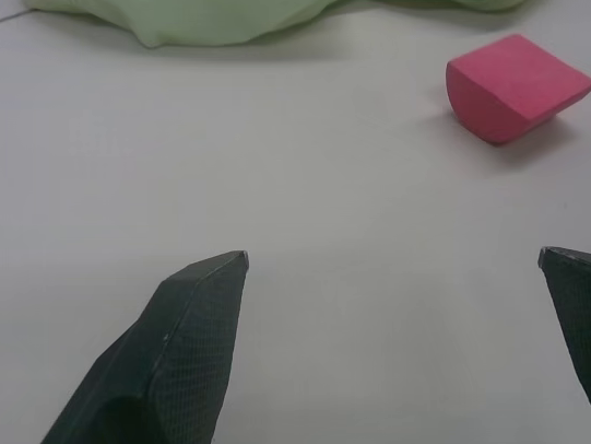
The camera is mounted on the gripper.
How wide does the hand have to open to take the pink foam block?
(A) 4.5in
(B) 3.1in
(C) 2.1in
C
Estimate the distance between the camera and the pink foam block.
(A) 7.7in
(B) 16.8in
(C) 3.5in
A
